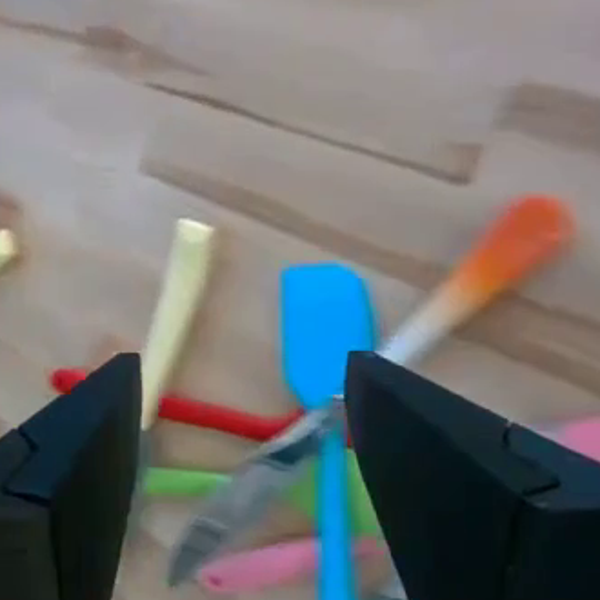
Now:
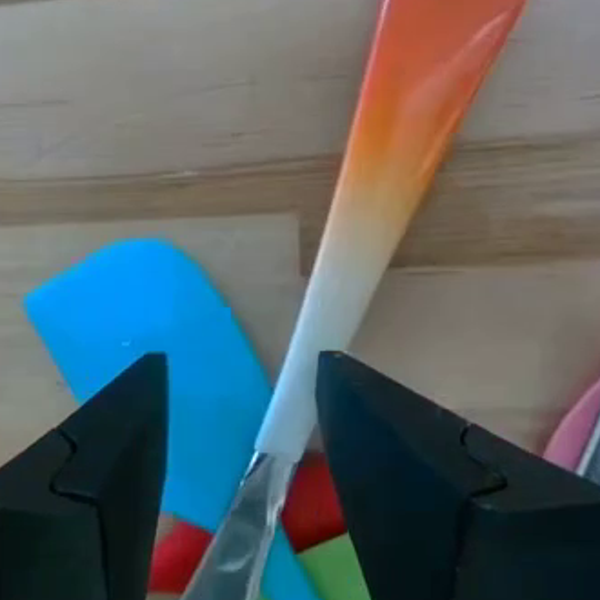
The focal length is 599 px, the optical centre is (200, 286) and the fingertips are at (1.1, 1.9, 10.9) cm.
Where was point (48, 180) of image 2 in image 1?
[317, 223]
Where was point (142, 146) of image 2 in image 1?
[363, 227]
